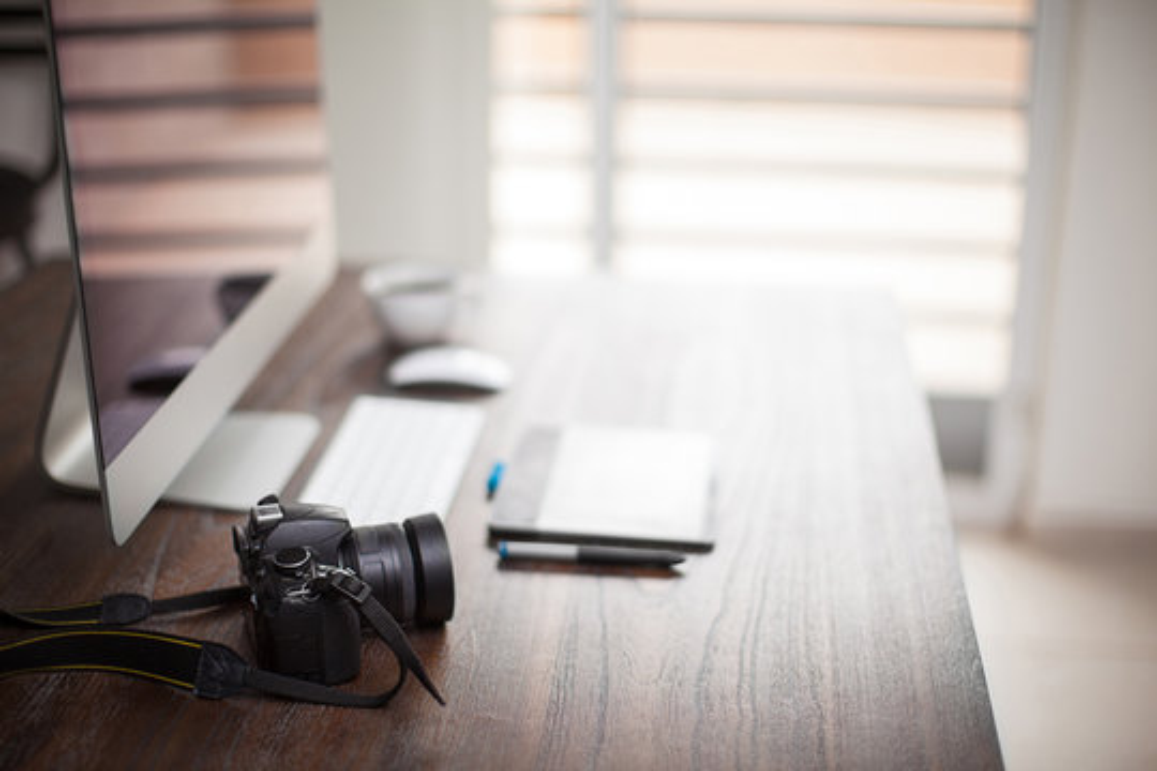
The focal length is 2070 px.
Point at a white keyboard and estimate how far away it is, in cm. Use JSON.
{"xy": [395, 459], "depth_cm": 173.3}
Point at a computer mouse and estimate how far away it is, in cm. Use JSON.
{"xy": [448, 369], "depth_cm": 188.0}
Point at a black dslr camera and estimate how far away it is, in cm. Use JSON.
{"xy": [322, 555], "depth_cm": 145.5}
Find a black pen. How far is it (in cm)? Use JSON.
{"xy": [590, 553], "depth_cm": 159.5}
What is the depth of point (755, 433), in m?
1.80
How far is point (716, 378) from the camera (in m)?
1.91
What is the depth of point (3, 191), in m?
2.36
